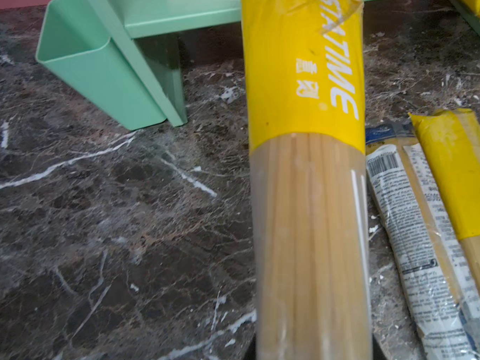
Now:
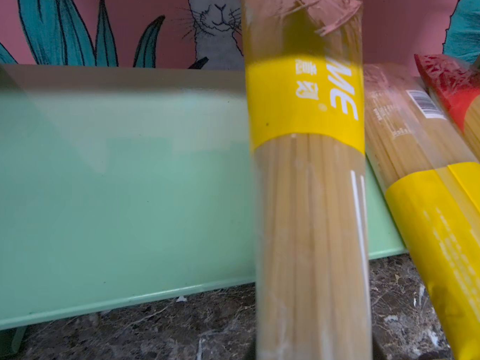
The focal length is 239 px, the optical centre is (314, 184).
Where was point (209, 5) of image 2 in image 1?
out of view
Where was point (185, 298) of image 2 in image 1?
hidden
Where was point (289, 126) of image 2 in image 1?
moved
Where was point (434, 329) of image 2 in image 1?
[458, 96]
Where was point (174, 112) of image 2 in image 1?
out of view
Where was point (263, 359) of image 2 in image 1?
on the gripper
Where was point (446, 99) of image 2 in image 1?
out of view
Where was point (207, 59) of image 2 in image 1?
out of view
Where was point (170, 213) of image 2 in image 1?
out of view
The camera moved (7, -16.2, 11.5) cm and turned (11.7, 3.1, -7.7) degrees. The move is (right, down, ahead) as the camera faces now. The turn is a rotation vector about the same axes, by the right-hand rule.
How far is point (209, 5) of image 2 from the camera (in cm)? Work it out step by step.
Same point in image 1: out of view, so can't triangulate
Estimated depth ≈ 30.8 cm
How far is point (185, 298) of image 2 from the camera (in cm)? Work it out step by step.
Same point in image 1: hidden, so can't triangulate
Estimated depth ≈ 23.6 cm
